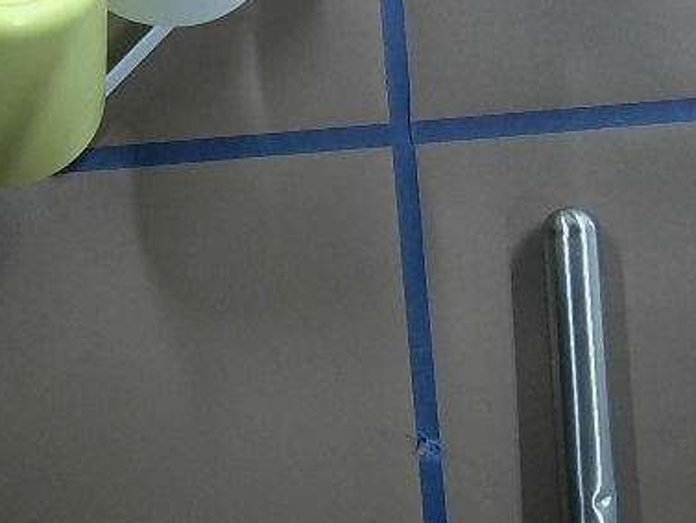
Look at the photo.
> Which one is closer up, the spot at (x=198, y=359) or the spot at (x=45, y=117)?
The spot at (x=45, y=117).
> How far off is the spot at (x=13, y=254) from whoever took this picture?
14.5 in.
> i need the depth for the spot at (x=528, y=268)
14.4 in.
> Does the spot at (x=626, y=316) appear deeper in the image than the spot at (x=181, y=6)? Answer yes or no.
Yes.
